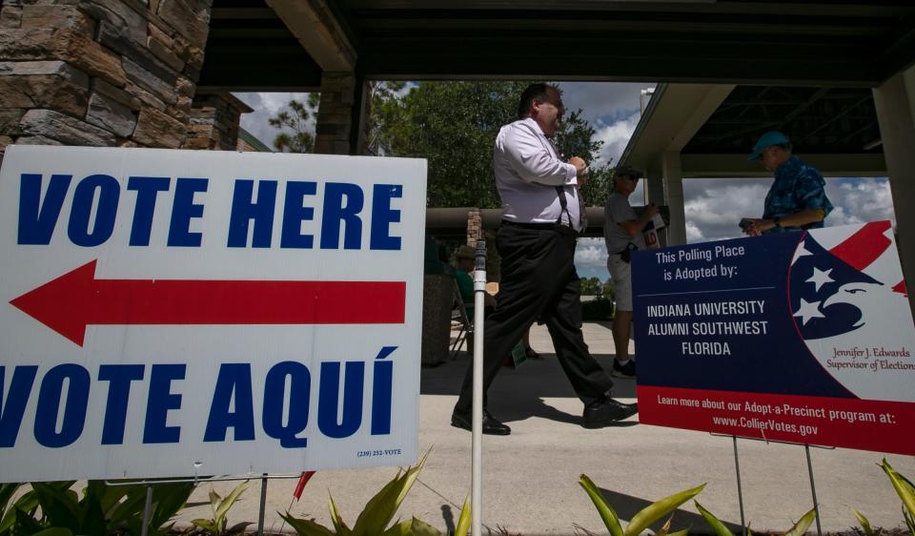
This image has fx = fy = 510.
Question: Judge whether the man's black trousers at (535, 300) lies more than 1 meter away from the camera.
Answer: yep

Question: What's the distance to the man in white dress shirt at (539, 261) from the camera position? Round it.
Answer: Estimated at 2.3 meters.

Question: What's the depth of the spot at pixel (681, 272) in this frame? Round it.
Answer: Close to 1.7 meters.

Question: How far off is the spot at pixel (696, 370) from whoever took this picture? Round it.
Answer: Depth: 1.6 meters.

